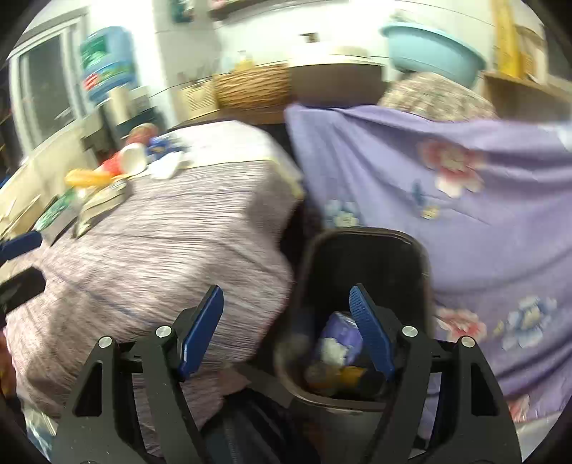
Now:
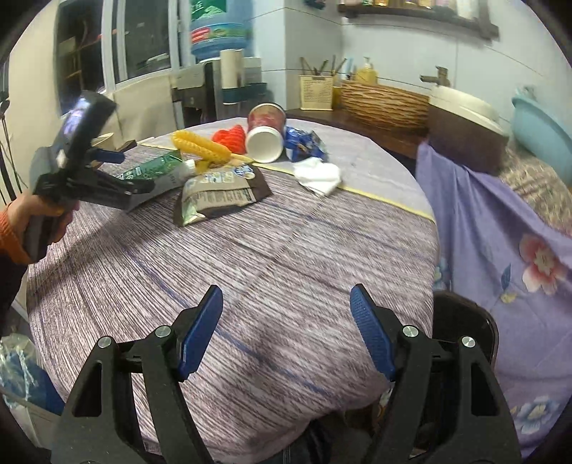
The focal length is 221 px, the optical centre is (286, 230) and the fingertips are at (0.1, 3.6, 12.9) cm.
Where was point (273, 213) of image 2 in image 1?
[130, 205]
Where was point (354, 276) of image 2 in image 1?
[171, 224]
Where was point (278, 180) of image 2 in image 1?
[142, 182]
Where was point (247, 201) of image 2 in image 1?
[115, 204]
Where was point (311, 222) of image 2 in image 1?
[153, 201]
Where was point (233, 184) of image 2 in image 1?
[108, 196]
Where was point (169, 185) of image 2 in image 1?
[72, 215]
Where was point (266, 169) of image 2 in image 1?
[136, 178]
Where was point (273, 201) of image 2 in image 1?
[133, 198]
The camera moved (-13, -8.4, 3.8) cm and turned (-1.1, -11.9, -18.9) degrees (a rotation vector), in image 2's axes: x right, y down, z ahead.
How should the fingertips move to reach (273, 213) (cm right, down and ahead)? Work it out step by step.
Match in image 1: (130, 205)
Lens distortion: too large to triangulate
Depth ≈ 26.2 cm
Right of the camera = (x - centre x) × depth / focal length = (273 - 286) × 26.2 / 221 = -1.5 cm
Down from the camera = (y - centre y) × depth / focal length = (213 - 230) × 26.2 / 221 = -2.0 cm
Offset = (right, down, depth) - fingertips = (-1.5, -2.0, 26.2) - (0.1, 3.6, 12.9) = (-1.6, -5.6, 13.3) cm
Between the fingers? no
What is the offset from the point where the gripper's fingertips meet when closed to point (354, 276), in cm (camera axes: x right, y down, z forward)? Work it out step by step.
Match in image 1: (171, 224)
Lens distortion: too large to triangulate
Depth ≈ 19.1 cm
Right of the camera ≈ 6.2 cm
Down from the camera ≈ 4.1 cm
Offset = (right, down, depth) - fingertips = (6.2, 4.1, 19.1) - (0.1, 3.6, 12.9) = (6.1, 0.5, 6.2) cm
Between the fingers? no
